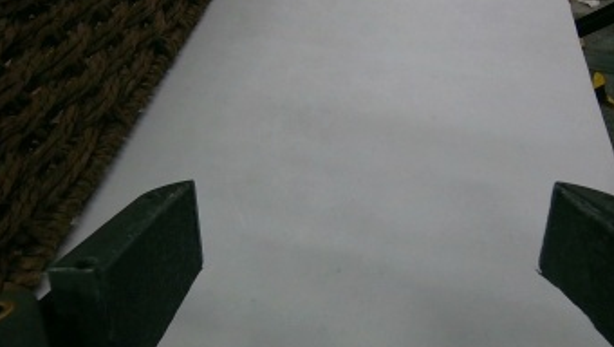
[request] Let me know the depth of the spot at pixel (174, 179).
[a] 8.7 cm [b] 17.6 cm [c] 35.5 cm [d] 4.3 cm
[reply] b
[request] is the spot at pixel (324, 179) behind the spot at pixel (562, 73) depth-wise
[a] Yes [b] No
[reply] b
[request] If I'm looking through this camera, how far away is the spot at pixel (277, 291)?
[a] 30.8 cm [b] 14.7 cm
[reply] b
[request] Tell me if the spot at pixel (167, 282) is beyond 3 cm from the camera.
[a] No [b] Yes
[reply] b
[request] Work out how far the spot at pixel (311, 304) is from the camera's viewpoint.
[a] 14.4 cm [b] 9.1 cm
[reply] a
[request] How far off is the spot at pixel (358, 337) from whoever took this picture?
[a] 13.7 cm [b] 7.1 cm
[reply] a
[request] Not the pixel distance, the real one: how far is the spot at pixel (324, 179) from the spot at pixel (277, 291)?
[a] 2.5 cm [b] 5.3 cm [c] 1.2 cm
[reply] b
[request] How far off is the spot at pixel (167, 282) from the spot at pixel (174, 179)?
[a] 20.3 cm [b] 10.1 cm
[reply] b
